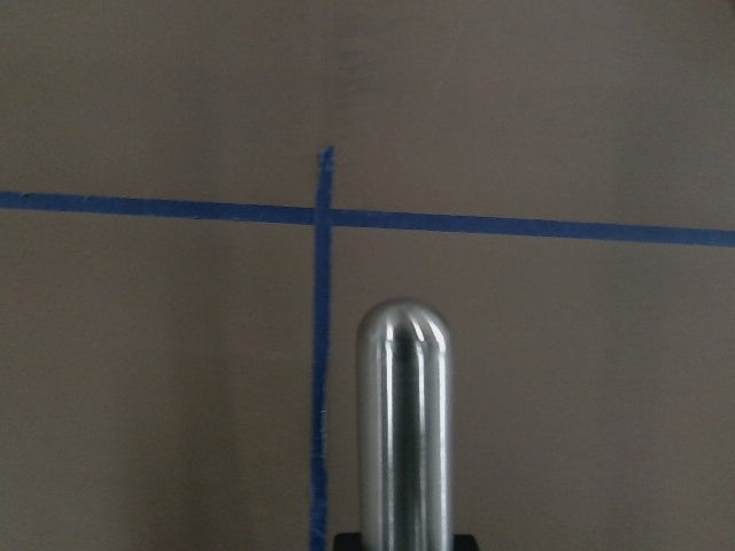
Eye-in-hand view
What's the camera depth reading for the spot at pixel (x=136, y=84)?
31.4 cm

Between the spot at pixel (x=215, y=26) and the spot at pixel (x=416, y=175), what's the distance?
14.9 cm

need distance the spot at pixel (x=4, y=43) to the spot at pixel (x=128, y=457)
25.2 cm

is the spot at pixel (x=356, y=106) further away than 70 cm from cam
no

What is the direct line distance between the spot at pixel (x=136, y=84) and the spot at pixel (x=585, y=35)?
27.8 cm

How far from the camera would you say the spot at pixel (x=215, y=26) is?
31.9 cm

